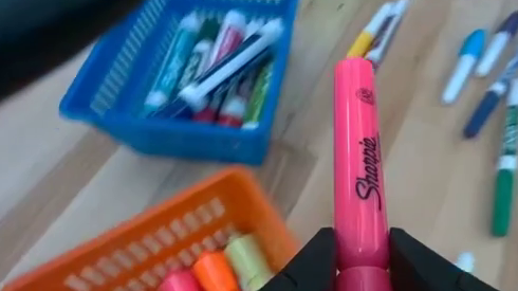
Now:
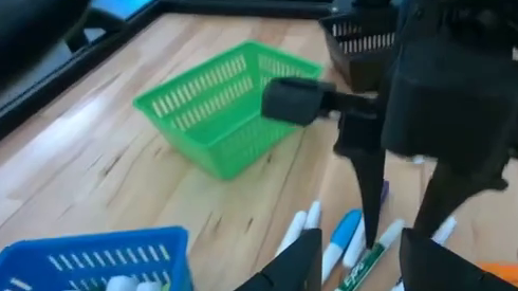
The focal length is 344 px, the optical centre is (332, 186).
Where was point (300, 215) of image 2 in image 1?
[389, 4]
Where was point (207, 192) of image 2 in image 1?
out of view
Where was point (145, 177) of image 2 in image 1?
out of view
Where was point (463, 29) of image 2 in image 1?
out of view
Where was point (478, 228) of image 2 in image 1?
out of view
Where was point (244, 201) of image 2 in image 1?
out of view
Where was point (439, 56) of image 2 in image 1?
out of view
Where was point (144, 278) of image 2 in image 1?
[254, 17]
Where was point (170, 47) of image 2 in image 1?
out of view
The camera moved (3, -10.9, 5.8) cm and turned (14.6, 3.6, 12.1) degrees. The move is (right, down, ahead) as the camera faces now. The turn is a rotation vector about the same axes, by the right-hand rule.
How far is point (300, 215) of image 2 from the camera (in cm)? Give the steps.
Same point in image 1: (389, 4)
Lens distortion: small
With the camera's turn undone = (389, 4) rotated by (-14.6, -3.6, -12.1) degrees = (336, 100)
Parallax in y = 100 - 215 = -115 px
Pixels from centre = 100 - 186 = -86 px
Depth = (focal length * move down - pixels from centre * move ahead) / parallax = (344 * (-10.9) - (-86) * 5.8) / (-115) = (-3749.6 - (-498.8)) / (-115) = -3250.8 / (-115) = 28.3 cm
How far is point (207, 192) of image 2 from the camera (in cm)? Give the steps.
Same point in image 1: out of view, so can't triangulate
Depth by eye ~ 31.2 cm
